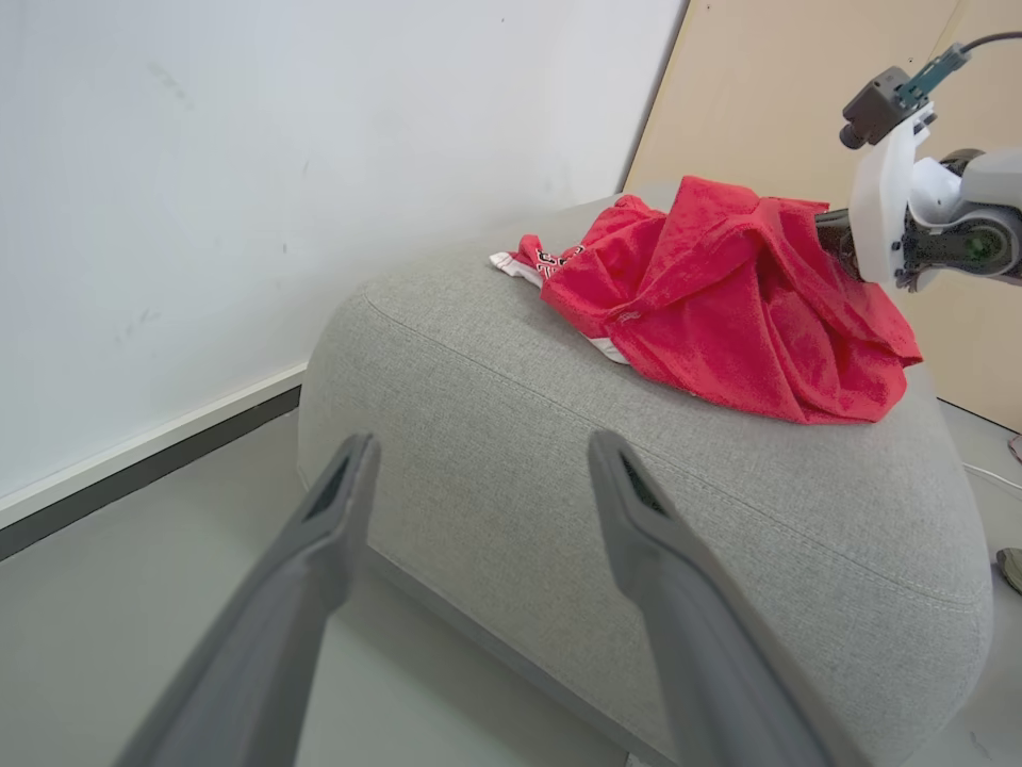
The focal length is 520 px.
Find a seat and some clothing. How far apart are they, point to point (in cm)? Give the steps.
Seat: at (746, 501), depth ≈ 33.3 cm
Clothing: at (726, 309), depth ≈ 35.2 cm
Gap in the image plane ≈ 12.7 cm
Depth gap = 35.2 − 33.3 = 1.9 cm
Straight-line distance = √(gap in the image plane² + depth gap²) = √(12.7² + 1.9²) = 12.8 cm
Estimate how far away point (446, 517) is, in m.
0.418
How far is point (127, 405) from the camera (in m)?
0.556
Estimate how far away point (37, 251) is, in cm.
41.7
